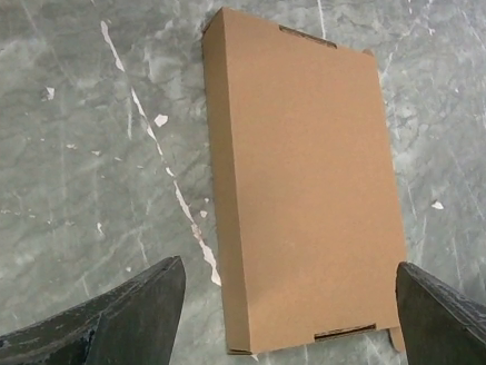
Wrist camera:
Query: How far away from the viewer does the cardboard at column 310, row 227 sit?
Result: 26.1 centimetres
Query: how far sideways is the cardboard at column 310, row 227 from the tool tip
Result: Right: 0.8 centimetres
